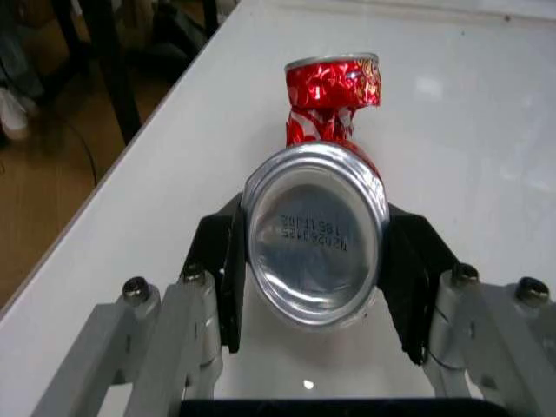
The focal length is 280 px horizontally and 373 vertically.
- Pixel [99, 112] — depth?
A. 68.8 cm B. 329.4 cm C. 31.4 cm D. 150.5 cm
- D
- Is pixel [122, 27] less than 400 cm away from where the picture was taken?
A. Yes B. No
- A
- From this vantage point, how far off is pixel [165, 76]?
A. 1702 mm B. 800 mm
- A
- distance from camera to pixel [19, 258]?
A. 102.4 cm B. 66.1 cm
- A
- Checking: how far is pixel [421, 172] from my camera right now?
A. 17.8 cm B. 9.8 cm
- A
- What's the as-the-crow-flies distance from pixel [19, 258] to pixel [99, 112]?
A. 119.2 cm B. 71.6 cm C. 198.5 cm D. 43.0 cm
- B
